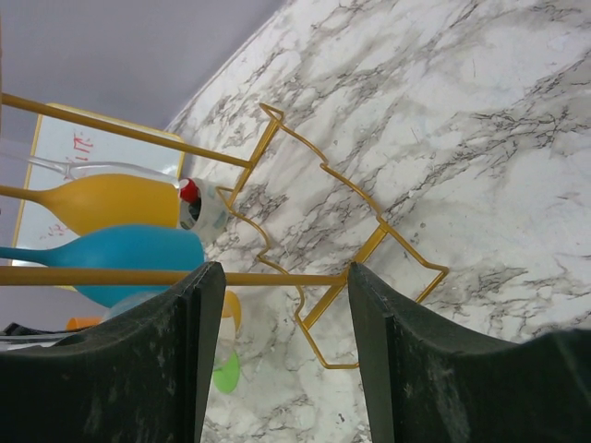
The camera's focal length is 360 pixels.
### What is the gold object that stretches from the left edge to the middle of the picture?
A wire rack

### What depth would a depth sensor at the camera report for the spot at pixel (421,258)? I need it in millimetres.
Approximately 322 millimetres.

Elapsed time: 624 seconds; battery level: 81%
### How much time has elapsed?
The elapsed time is 624 seconds.

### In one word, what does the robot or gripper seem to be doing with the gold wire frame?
Grasping

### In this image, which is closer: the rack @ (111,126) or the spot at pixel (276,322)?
The rack @ (111,126).

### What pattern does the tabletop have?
Grey-veined white marble

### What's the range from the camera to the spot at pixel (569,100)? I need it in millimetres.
Approximately 294 millimetres.

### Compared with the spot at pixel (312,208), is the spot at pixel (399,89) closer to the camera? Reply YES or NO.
YES.

